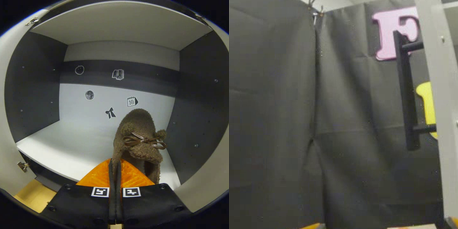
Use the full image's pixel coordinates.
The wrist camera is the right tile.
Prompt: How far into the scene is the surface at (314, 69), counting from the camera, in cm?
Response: 143.4 cm

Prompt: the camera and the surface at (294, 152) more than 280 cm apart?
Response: no

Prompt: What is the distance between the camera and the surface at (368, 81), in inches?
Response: 50.6 in

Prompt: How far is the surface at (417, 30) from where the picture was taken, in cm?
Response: 124.3 cm

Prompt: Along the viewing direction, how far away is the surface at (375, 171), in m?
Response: 1.175 m

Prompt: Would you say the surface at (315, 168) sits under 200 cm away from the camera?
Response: yes

